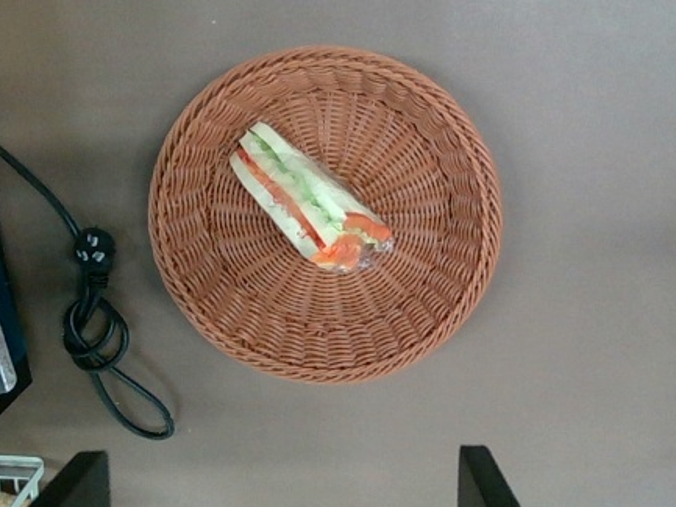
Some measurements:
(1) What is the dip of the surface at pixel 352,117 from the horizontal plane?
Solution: 8 degrees
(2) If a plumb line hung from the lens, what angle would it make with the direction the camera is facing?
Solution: 18 degrees
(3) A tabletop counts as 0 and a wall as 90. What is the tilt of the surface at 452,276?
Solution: 54 degrees
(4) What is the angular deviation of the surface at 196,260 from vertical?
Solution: 33 degrees
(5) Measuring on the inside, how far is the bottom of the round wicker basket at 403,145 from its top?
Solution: 4.3 centimeters
